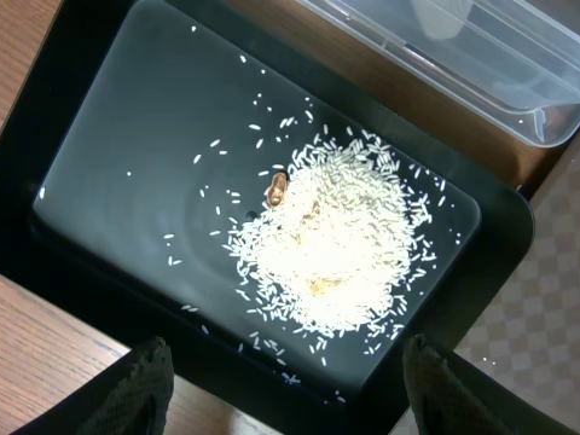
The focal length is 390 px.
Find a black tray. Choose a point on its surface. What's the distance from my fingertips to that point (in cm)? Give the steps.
Where the fingertips would meet: at (280, 357), depth ≈ 9.5 cm
Black tray: at (81, 251), depth ≈ 25.5 cm
Ahead = object depth − fingertip depth = 25.5 − 9.5 = 16.0 cm
Right of the fingertips ≈ -13.1 cm
Down from the fingertips ≈ -1.2 cm
Straight-line distance = √(ahead² + right² + down²) = √(16.0² + (-13.1)² + (-1.2)²) = 20.7 cm
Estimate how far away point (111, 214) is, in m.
0.249
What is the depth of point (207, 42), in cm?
23.0
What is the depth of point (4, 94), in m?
0.240
